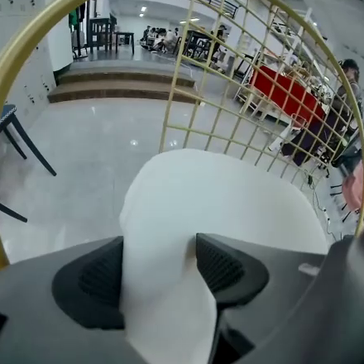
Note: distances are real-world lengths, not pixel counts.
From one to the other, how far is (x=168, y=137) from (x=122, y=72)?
1.09 m

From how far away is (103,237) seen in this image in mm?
449

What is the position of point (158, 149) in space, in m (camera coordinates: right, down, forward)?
(-0.153, -0.212, 0.803)

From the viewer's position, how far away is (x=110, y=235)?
464 mm

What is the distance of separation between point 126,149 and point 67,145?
1.324 ft

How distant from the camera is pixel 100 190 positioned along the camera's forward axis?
1.780 ft

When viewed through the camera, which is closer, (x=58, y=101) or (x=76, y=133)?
(x=76, y=133)

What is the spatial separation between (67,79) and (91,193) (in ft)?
5.03

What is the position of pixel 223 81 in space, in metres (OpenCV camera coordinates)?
(0.767, -1.662, 1.758)

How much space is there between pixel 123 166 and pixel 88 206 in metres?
0.29

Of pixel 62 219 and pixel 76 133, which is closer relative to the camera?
pixel 62 219

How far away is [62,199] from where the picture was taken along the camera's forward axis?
44.3 centimetres

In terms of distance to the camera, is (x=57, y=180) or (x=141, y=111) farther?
(x=141, y=111)

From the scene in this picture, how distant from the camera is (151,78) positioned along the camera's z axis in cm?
120.8

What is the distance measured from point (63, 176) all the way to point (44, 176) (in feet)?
0.45

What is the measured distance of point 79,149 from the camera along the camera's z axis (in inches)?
24.01

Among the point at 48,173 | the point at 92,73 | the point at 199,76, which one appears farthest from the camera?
the point at 199,76

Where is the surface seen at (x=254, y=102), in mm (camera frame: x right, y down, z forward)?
(1260, -1302, 1796)

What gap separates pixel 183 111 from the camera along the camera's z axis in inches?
47.12

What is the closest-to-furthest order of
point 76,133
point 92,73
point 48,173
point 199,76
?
point 48,173, point 76,133, point 92,73, point 199,76

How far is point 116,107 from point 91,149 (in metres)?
0.56

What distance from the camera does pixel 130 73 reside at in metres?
1.08

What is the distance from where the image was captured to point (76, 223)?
0.42 m
